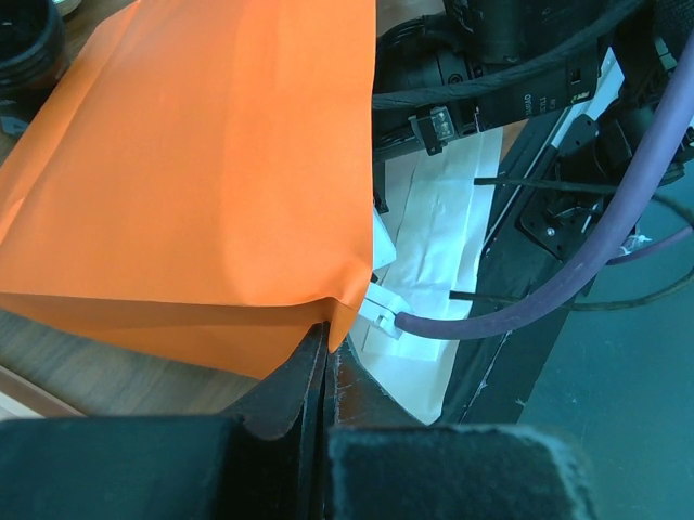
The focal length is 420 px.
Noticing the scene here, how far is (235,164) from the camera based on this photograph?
15.1cm

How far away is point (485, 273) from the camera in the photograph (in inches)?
17.17

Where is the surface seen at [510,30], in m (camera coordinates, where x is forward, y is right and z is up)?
(0.149, 0.056, 0.083)

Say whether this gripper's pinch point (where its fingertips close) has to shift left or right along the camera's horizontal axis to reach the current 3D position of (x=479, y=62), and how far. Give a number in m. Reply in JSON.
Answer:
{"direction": "right", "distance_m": 0.059}

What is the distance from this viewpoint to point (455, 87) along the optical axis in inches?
6.93

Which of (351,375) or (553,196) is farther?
(553,196)

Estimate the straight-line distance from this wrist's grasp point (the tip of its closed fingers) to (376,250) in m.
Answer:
0.038

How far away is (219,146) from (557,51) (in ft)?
0.426

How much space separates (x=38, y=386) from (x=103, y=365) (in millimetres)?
42

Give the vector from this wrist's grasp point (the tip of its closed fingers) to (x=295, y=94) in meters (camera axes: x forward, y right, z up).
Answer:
(0.004, -0.013, 0.085)

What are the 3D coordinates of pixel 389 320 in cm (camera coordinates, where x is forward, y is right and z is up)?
(16.3, 1.4, -2.2)

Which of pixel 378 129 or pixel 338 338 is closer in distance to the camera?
pixel 338 338

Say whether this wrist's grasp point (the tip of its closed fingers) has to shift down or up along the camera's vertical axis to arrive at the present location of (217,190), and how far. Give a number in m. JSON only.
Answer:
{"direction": "up", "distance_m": 0.051}

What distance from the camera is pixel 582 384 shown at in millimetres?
431

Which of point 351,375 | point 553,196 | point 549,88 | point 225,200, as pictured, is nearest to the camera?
point 351,375

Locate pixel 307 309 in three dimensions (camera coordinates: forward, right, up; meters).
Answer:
(0.137, -0.015, -0.015)

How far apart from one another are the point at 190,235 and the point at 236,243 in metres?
0.025

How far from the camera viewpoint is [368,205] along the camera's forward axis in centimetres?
13.2

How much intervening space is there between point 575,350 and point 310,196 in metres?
0.405

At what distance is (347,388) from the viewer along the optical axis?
90 millimetres

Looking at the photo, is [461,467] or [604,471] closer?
[461,467]

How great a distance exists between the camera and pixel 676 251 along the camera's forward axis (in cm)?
52.1

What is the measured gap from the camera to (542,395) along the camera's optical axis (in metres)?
0.415

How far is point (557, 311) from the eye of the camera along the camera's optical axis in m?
0.446

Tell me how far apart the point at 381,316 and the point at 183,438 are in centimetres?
13.3

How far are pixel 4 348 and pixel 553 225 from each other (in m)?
0.512

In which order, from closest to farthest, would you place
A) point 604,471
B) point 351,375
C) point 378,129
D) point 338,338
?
point 351,375 → point 338,338 → point 378,129 → point 604,471
